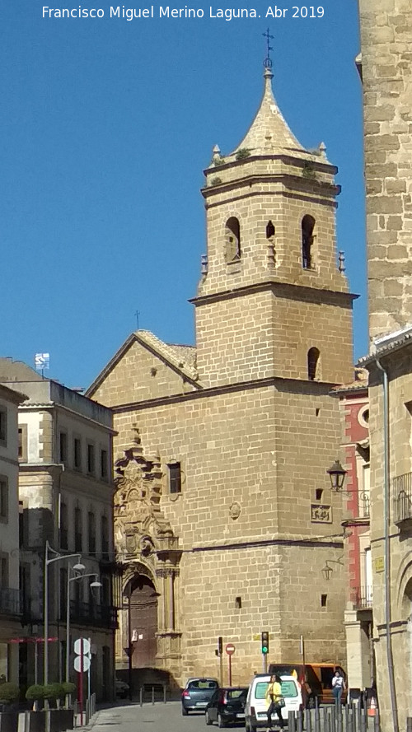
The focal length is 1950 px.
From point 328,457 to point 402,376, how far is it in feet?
128

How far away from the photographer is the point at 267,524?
223 feet

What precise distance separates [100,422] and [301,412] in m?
7.86

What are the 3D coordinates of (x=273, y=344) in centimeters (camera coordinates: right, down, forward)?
(243, -77, 6956)

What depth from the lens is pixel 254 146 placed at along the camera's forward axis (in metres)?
71.9

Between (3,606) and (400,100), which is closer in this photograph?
(400,100)

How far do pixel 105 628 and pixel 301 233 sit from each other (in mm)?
16253

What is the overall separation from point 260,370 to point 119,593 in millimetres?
10709

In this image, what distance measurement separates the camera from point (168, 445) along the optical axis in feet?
243

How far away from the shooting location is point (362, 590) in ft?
190

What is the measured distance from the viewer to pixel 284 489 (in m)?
68.2

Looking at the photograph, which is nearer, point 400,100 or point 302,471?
point 400,100

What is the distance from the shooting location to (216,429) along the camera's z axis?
234 ft

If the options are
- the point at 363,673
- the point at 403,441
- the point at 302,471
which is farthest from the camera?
the point at 302,471

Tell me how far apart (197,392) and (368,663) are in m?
17.7

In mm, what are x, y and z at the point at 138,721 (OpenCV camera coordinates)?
(-1675, 8880, 48562)

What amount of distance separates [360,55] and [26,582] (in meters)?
32.9

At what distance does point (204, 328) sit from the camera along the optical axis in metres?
73.1

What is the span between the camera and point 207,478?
235 ft

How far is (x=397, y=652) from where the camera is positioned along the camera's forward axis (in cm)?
3075

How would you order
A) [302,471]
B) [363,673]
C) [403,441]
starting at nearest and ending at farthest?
1. [403,441]
2. [363,673]
3. [302,471]

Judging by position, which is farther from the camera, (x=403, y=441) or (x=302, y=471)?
(x=302, y=471)

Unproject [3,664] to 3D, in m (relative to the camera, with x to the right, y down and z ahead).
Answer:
(-6.04, 8.91, 58.16)
